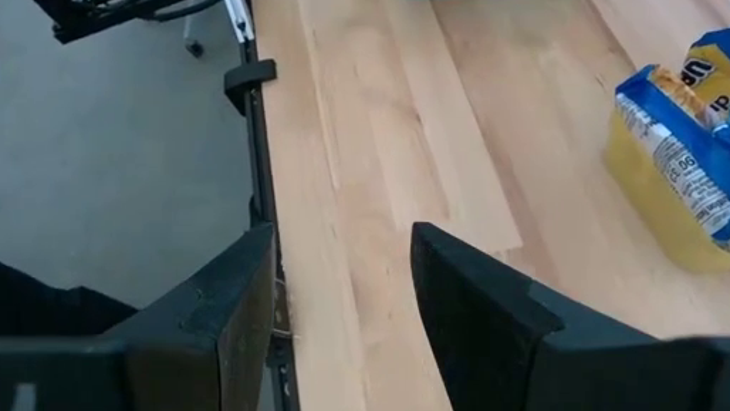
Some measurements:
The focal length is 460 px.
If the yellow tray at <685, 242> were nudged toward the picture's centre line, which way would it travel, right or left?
left

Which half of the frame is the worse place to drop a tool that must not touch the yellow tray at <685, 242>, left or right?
right

